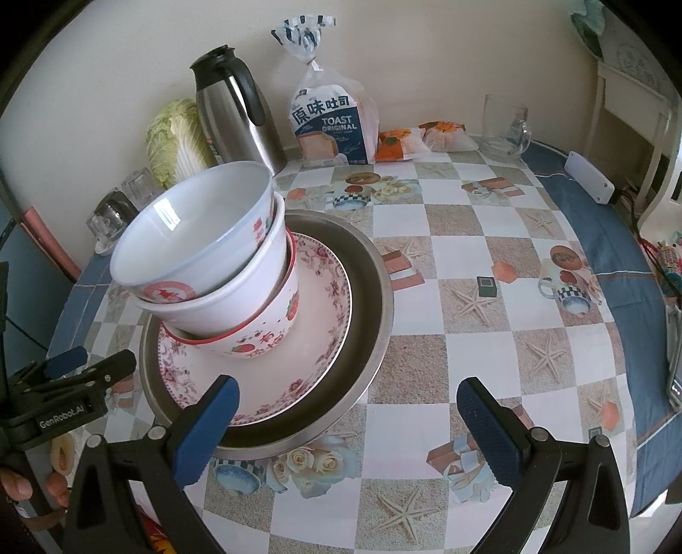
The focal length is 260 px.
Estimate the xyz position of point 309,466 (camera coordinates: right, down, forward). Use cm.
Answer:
(-2.9, 13.1, 17.5)

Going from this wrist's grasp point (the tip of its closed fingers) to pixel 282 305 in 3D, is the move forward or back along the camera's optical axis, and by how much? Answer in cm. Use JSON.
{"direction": "forward", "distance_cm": 3.2}

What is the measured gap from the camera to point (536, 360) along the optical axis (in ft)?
0.607

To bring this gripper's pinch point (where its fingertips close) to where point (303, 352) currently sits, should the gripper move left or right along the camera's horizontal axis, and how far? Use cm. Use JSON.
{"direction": "left", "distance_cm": 3.4}

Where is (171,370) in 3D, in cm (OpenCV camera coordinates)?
(-14.9, 6.0, 18.2)

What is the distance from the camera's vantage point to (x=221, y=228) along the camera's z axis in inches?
6.08

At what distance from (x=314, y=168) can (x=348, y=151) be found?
2.87 inches

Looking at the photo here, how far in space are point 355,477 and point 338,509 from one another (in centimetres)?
3.1

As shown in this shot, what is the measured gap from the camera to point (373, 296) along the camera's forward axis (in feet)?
0.607

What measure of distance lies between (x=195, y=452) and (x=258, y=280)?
9.0cm

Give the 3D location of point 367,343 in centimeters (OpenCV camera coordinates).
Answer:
(1.4, 2.8, 16.7)

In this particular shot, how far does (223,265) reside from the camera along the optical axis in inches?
4.38

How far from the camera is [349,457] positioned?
0.572ft

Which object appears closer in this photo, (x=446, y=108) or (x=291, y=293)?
(x=291, y=293)

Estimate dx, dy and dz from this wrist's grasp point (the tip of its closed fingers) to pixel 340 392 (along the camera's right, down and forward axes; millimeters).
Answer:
(-4, 19, 22)

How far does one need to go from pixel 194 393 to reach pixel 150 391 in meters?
0.041

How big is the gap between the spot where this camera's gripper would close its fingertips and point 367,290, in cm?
7.6

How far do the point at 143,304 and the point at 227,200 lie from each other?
9.2 centimetres

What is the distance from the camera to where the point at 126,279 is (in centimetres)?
11.2

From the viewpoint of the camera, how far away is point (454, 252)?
0.265 m

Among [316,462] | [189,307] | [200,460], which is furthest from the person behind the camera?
[316,462]

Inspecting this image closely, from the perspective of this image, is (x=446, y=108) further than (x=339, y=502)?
Yes

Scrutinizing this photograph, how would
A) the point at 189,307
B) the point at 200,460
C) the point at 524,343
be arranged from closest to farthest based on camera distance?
the point at 200,460 → the point at 189,307 → the point at 524,343

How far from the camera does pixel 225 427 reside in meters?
0.087

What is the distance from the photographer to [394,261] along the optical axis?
0.272 metres

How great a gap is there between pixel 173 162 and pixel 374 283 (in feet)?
1.504

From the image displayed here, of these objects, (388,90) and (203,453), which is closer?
(203,453)
